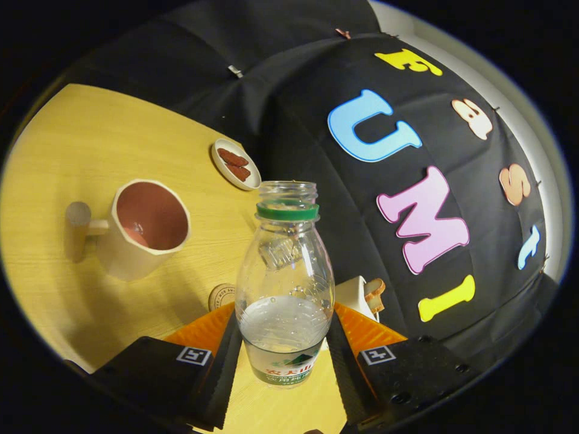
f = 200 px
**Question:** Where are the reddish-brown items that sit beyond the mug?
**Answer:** They are on a small white dish.

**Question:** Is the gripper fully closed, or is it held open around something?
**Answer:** It is held partly open around a plastic bottle.

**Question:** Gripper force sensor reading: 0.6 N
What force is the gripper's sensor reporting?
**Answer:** The gripper's sensor is reporting a force of 0.6 N.

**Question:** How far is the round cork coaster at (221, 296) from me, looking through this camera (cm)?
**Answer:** about 27.6 centimetres

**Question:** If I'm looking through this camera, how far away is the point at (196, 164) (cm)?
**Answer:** about 44.9 centimetres

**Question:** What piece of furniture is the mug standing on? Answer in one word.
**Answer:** Table

